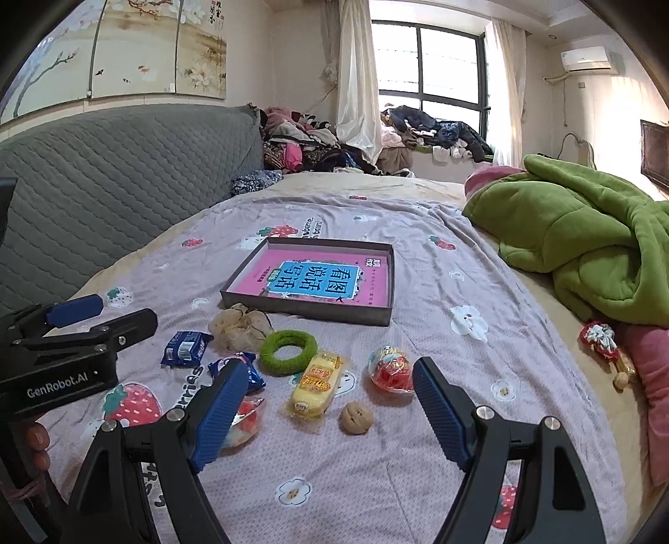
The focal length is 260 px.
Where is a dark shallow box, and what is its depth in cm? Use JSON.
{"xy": [307, 312], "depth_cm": 41.4}
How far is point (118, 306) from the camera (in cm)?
43.0
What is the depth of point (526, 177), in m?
0.57
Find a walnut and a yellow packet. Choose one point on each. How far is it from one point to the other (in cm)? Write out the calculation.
Walnut: at (356, 418), depth ≈ 23.8 cm
Yellow packet: at (317, 383), depth ≈ 26.8 cm
Gap in the image plane ≈ 4.9 cm
Depth gap = 26.8 - 23.8 = 3.0 cm
Distance = sqrt(gap in the image plane^2 + depth gap^2) = sqrt(4.9^2 + 3.0^2) = 5.7 cm
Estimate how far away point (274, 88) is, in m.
2.10
